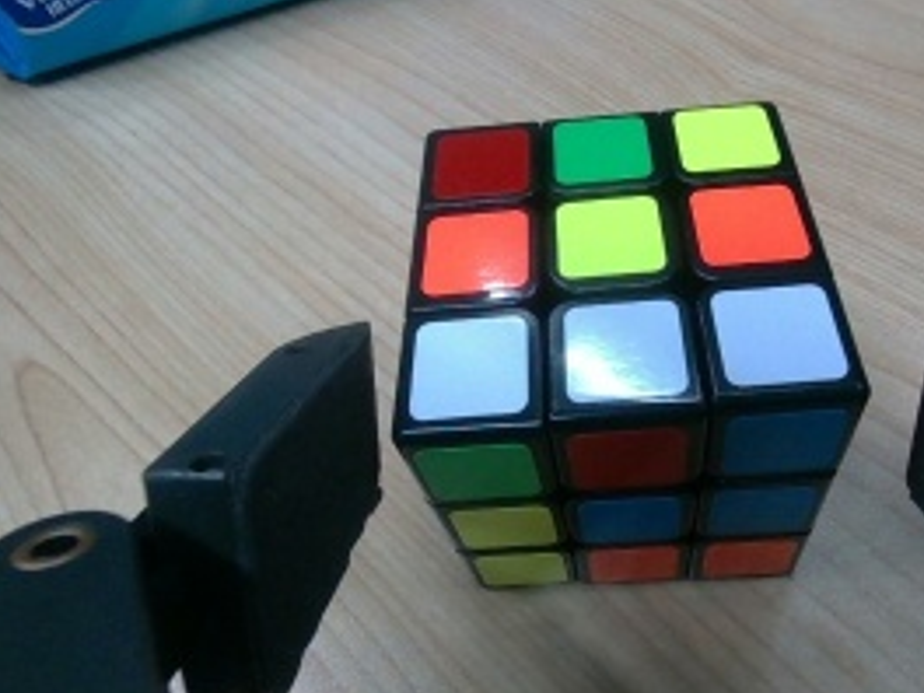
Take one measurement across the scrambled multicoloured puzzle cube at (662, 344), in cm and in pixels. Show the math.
Physical size: about 4.6 cm
Endpoints: (404, 356), (851, 336)
Apparent size = sqrt((851 - 404)^2 + (356 - 336)^2) = 447 px
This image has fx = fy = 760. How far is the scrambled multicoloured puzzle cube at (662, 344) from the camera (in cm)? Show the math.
Distance from the camera = focal length * physical size / apparent size = 760 * 4.6 / 447 = 7.8 cm
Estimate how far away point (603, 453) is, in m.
0.080
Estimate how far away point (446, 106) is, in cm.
21.6
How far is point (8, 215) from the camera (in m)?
0.203
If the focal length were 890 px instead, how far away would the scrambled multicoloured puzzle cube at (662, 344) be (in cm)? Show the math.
Distance from the camera = focal length * physical size / apparent size = 890 * 4.6 / 447 = 9.2 cm
